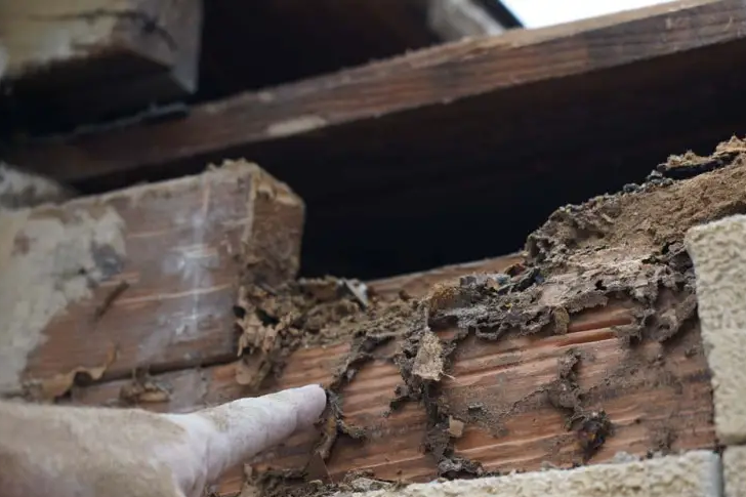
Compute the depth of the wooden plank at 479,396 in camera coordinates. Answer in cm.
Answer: 80.9 centimetres
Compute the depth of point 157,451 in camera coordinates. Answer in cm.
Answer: 71.2 centimetres
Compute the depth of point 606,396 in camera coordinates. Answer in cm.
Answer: 77.5 centimetres
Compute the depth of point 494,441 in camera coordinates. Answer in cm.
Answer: 79.2 centimetres
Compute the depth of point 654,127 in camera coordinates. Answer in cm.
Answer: 96.6 centimetres
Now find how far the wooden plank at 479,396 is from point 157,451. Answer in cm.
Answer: 18.3 centimetres
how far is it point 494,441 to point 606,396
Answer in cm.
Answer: 6.2 centimetres
